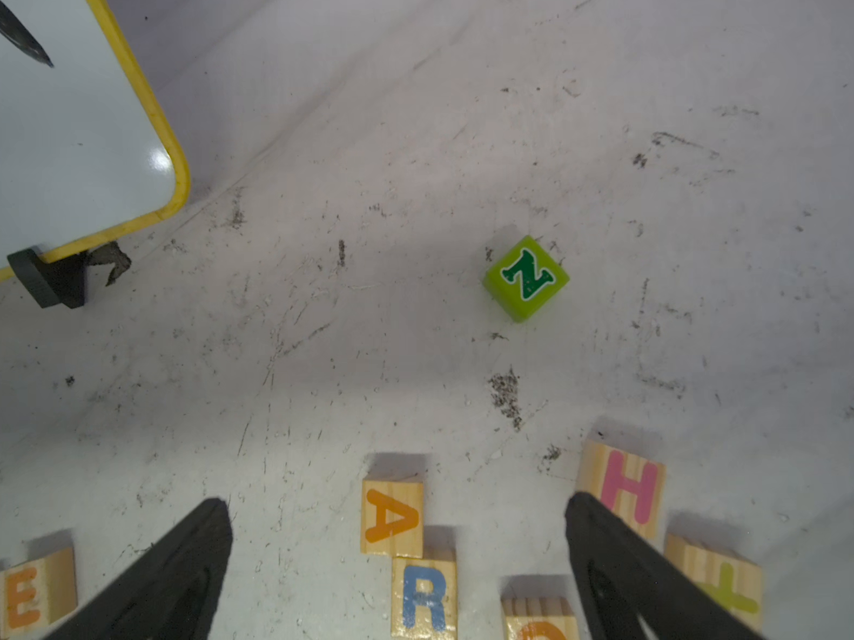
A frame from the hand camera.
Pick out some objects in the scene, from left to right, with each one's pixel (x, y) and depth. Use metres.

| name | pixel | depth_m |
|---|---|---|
| wooden letter block | [392, 514] | 0.170 |
| wooden letter block | [424, 592] | 0.162 |
| green letter cube | [523, 280] | 0.178 |
| wooden letter block | [631, 486] | 0.159 |
| wooden letter block | [735, 584] | 0.147 |

